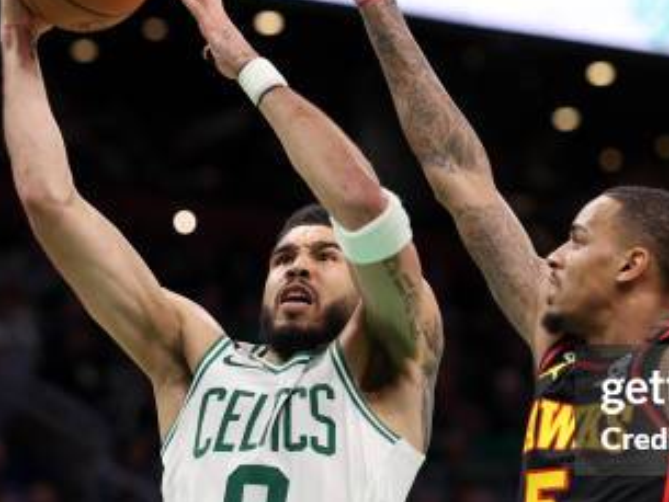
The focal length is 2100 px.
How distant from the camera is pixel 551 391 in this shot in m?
5.46

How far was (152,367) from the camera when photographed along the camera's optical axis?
6156 mm

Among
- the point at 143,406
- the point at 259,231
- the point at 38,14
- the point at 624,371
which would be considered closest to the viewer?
the point at 624,371

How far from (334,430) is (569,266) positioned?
845 millimetres

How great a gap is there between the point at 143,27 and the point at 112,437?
746 cm

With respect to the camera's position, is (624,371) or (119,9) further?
(119,9)

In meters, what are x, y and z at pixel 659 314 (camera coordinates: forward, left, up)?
(5.38, -0.84, -0.16)

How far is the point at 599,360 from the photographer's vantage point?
17.7ft

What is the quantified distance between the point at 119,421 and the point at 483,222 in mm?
11237

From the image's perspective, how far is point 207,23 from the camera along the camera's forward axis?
5841 millimetres

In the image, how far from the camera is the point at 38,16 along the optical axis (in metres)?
6.31

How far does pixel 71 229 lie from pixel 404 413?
1094mm

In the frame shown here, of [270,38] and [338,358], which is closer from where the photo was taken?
[338,358]

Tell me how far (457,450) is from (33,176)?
11810 millimetres

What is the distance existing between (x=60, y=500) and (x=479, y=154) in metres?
9.83

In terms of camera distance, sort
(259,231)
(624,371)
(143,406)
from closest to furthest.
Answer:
(624,371) < (143,406) < (259,231)

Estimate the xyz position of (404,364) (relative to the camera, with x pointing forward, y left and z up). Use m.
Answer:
(5.92, -0.20, -0.32)

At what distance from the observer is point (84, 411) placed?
1649 cm

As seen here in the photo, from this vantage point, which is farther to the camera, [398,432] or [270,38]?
[270,38]

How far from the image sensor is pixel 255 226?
21425 mm

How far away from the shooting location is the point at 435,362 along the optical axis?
19.7 feet

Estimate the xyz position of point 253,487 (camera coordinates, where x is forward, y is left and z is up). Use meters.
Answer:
(5.69, 0.22, -0.64)

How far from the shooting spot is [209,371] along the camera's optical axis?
19.7 ft
